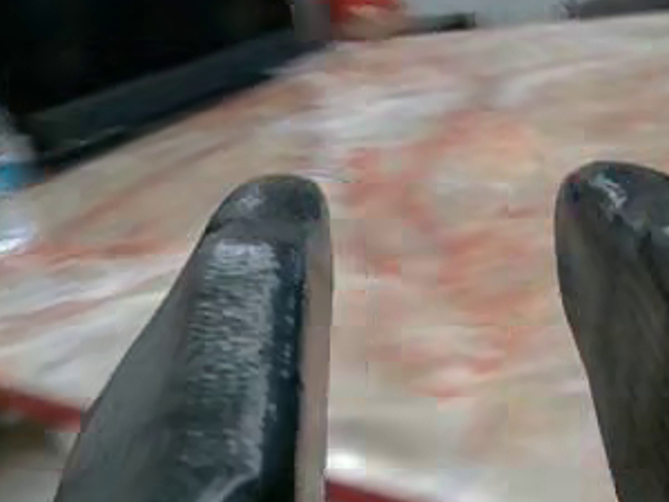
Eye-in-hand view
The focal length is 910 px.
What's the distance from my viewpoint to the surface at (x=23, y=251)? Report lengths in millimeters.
716
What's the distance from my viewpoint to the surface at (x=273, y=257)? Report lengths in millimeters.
71
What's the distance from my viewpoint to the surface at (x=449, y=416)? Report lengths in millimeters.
363
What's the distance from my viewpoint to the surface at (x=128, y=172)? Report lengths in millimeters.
882
